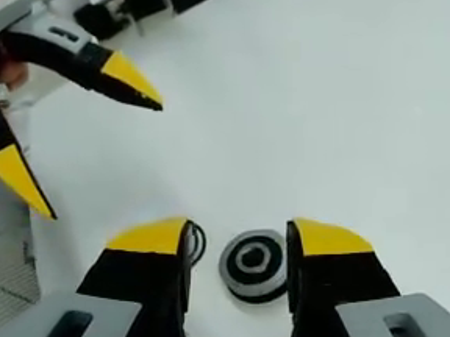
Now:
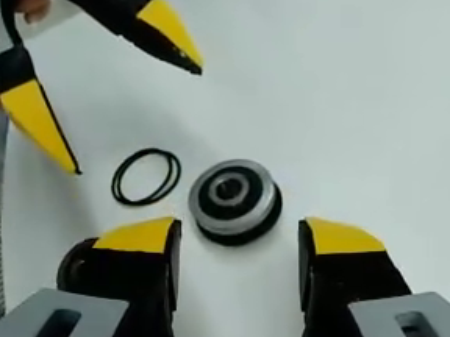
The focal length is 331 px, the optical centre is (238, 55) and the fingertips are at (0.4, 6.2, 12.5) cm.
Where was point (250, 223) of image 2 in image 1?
[273, 285]
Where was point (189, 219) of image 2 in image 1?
[219, 280]
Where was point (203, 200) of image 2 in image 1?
[231, 267]
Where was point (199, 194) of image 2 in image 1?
[227, 261]
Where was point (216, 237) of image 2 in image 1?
[244, 298]
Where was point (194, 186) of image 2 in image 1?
[223, 253]
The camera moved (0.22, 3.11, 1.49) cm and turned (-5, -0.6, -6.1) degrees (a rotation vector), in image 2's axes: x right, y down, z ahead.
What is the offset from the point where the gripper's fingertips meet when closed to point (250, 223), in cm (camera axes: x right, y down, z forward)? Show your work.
Same point in image 1: (273, 285)
Lens distortion: too large to triangulate
Depth ≈ 13.2 cm
Right of the camera ≈ 0.5 cm
Down from the camera ≈ 7.4 cm
From the fingertips = (right, down, depth) - fingertips = (0.5, 7.4, 13.2) - (0.4, 6.2, 12.5) = (0.1, 1.2, 0.7) cm
Would closing now pinch that exact spot? maybe
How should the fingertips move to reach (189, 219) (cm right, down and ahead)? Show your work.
Same point in image 1: (219, 280)
Lens distortion: too large to triangulate
Depth ≈ 15.8 cm
Right of the camera ≈ -2.6 cm
Down from the camera ≈ 8.7 cm
From the fingertips = (right, down, depth) - fingertips = (-2.6, 8.7, 15.8) - (0.4, 6.2, 12.5) = (-3.0, 2.5, 3.3) cm
Would closing now pinch that exact spot? no
